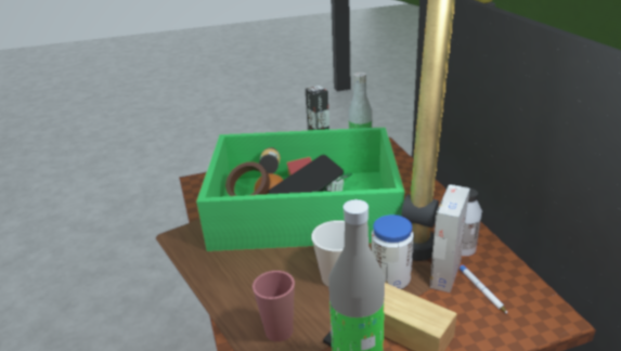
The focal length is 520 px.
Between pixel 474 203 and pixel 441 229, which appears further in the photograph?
pixel 474 203

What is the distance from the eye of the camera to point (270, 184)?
114.8cm

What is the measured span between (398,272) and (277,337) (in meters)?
0.237

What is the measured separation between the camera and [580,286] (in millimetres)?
951

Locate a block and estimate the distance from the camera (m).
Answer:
[417,323], 0.790 m

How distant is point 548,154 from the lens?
3.188ft

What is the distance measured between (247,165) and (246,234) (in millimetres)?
178

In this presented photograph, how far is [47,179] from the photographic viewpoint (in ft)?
8.806

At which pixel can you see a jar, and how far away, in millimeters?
(393,248), 881 millimeters

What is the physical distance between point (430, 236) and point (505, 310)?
20.6 centimetres

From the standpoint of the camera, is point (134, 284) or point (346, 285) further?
point (134, 284)

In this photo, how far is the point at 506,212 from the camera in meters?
1.139

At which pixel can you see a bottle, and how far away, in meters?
(357, 304), 0.670 meters

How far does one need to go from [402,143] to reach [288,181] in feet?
5.864

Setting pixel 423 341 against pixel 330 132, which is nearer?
pixel 423 341

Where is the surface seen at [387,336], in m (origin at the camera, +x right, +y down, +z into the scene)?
(0.126, 0.263, 0.836)

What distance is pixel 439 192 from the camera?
121.8 cm

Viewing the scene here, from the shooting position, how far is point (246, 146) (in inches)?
50.15

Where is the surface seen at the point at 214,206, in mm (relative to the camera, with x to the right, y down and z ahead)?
(-185, 60, 1017)

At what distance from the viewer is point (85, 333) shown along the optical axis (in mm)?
1744

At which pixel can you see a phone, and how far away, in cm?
(310,177), 113.0 cm
